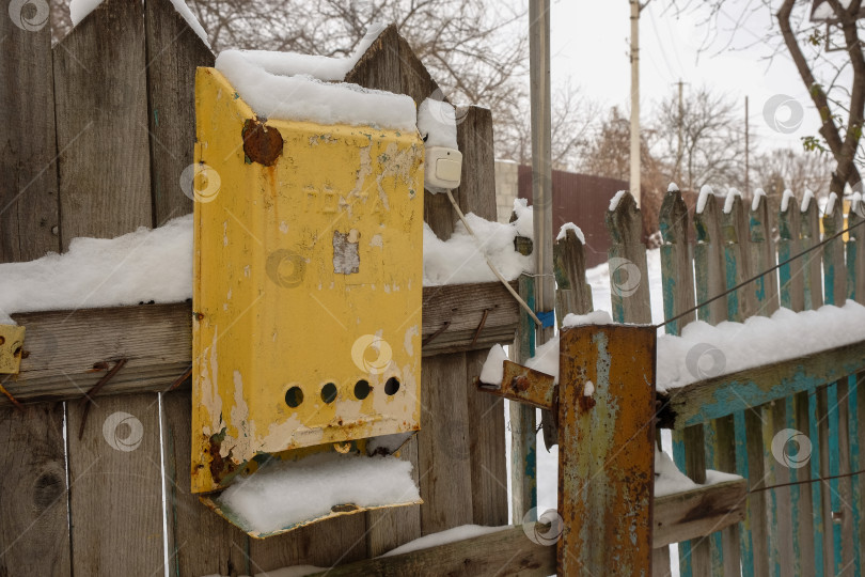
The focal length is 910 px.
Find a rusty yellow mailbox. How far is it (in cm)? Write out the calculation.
Location: (301, 286)
Endpoints: (298, 456), (304, 123)
Span in the image = √((304 - 298)² + (456 - 123)²) = 333 px
True span ≈ 27.7 cm
Depth = focal length · true span / span in the image = 910 · 27.7 / 333 = 75.7 cm
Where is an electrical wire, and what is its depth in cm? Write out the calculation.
Location: (492, 265)
Endpoints: (446, 189), (539, 326)
Span in the image = √((539 - 446)² + (326 - 189)²) = 166 px
True span ≈ 17.6 cm
Depth = focal length · true span / span in the image = 910 · 17.6 / 166 = 96.5 cm
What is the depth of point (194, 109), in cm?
79.8
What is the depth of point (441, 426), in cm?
95.8
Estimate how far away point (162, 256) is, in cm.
77.5
